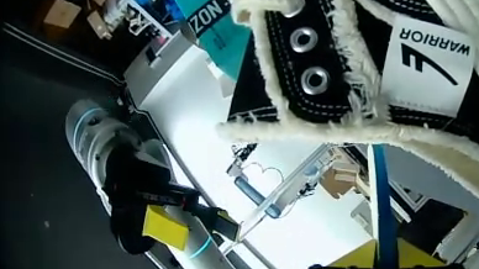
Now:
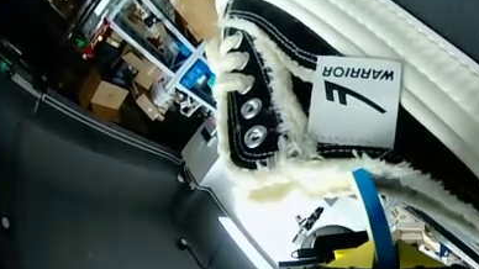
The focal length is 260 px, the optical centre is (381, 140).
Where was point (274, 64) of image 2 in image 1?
out of view
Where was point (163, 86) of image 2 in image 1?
[116, 2]
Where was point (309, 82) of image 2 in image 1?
[384, 21]
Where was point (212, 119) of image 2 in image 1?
[160, 38]
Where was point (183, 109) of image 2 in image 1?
[132, 27]
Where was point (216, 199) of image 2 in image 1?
[152, 123]
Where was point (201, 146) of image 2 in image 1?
[144, 66]
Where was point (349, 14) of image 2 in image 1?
out of view
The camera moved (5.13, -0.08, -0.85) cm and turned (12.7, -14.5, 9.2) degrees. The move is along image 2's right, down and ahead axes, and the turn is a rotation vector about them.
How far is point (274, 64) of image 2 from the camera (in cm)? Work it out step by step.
Match in image 1: out of view, so can't triangulate
Estimated depth ≈ 11.2 cm
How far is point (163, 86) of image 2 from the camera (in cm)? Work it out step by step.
Match in image 1: (116, 2)
Lens distortion: too large to triangulate
Estimated depth ≈ 190.9 cm
